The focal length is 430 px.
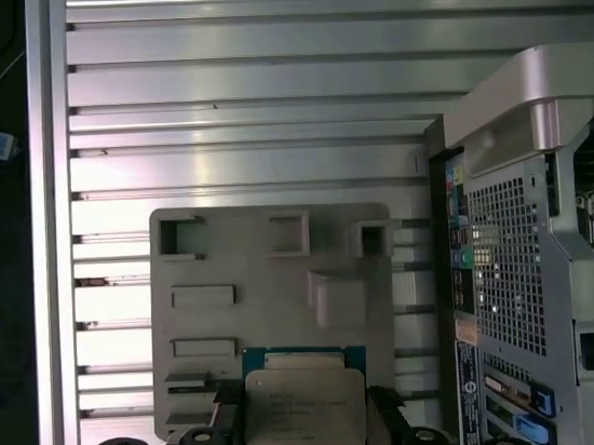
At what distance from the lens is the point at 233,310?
37.8 centimetres

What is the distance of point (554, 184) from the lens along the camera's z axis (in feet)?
0.831

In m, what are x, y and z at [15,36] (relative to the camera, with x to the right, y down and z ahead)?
(-0.803, -0.532, 1.198)

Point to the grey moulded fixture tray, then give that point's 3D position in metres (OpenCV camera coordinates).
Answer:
(259, 245), at (-0.034, 0.021, 0.384)

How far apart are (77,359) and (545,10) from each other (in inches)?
21.64

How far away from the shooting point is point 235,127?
0.398m

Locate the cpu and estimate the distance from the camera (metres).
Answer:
(302, 418), 0.148 metres

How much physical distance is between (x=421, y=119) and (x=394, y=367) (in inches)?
9.11

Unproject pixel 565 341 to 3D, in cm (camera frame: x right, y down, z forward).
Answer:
(14.7, 6.6, 23.6)

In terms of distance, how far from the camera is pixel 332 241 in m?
0.390

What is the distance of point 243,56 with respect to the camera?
40.2 centimetres

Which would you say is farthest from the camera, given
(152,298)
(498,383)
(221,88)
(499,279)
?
(221,88)

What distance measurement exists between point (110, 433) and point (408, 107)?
0.405 metres

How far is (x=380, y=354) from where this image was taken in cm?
38.5

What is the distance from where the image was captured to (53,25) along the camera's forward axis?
1.286ft

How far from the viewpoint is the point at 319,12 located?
16.14 inches

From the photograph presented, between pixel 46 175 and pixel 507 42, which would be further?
pixel 507 42

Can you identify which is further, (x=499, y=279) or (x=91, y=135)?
(x=91, y=135)

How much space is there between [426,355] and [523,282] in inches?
5.74
